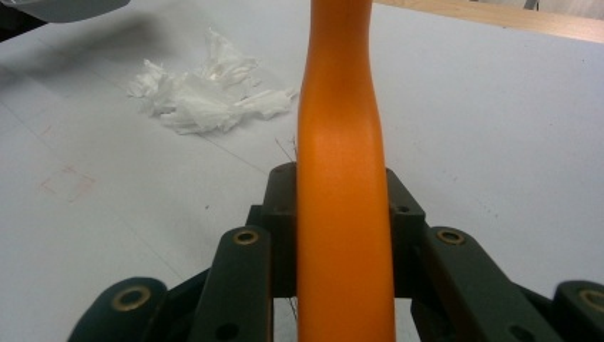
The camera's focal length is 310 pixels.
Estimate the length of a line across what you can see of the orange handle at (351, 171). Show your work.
Actual size: about 2.2 cm
Endpoints: (298, 171), (383, 171)
Size in pixels = 383 - 298 = 85 px
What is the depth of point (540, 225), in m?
0.182
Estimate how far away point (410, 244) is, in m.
0.079
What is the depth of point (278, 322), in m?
0.167
